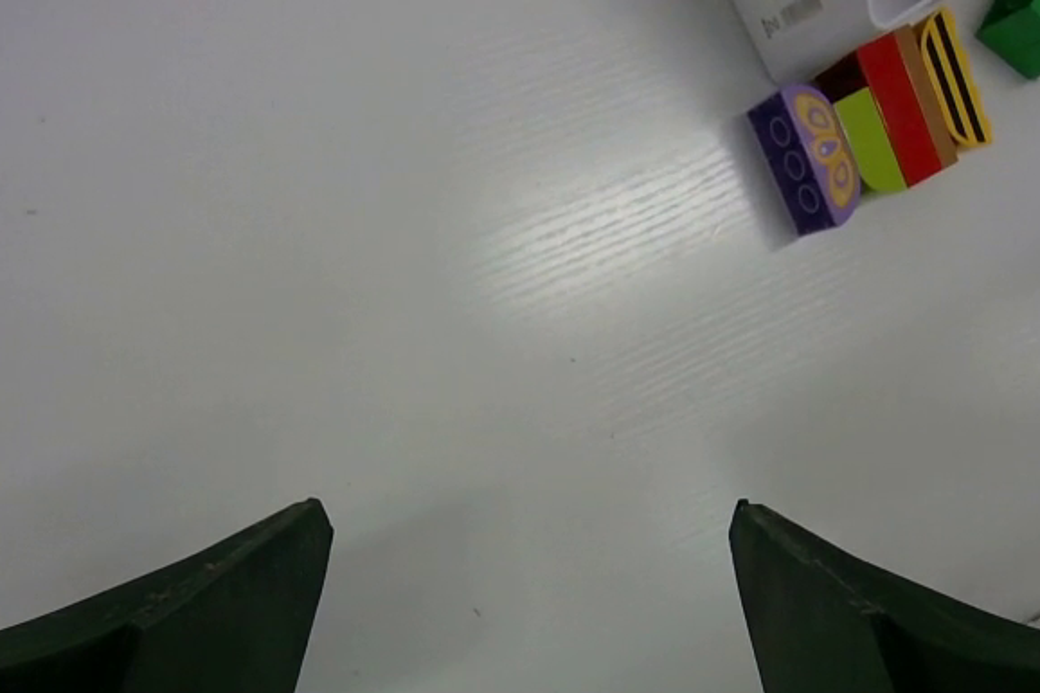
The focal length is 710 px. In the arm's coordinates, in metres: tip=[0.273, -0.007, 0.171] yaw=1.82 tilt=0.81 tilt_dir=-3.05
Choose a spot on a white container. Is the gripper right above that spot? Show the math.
White container: pixel (797, 35)
Going straight down, the gripper lands at: (481, 448)
Gap right in the image: about 0.130 m
Gap up in the image: about 0.172 m
Image right, in the arm's axes = (cos(yaw), sin(yaw)) = (cos(1.82), sin(1.82)) = (-0.247, 0.969)
Image up, in the arm's axes = (-sin(yaw), cos(yaw)) = (-0.969, -0.247)
Move = gap right * image right + gap up * image up = 0.130 * (-0.247, 0.969) + 0.172 * (-0.969, -0.247) = (-0.199, 0.083) m
New position = tip + move = (0.273, -0.007) + (-0.199, 0.083) = (0.074, 0.076) m
Length of the move = sqrt((-0.199)^2 + 0.083^2) = 0.216 m
Lined up (within 0.02 m)? 0.216 >= 0.02, so no
